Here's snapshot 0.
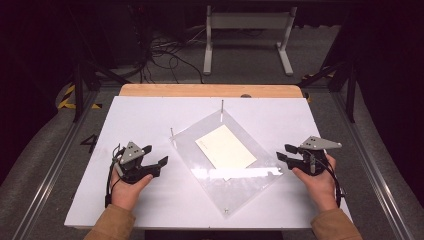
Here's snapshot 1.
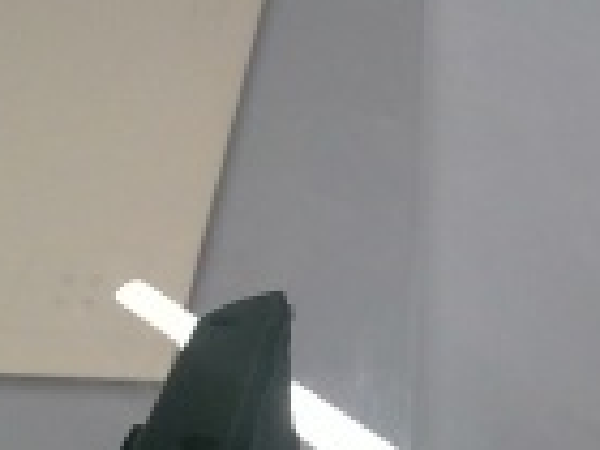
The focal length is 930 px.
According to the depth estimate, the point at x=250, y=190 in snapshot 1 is 21.9cm from the camera.
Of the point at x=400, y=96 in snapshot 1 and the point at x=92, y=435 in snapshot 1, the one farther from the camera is the point at x=400, y=96 in snapshot 1.
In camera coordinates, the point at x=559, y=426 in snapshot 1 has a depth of 17.1cm.
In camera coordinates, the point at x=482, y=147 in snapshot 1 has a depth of 22.5cm.
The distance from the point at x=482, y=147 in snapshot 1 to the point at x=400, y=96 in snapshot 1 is 2.8cm.
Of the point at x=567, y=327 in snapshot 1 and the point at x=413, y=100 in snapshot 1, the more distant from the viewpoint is the point at x=413, y=100 in snapshot 1.
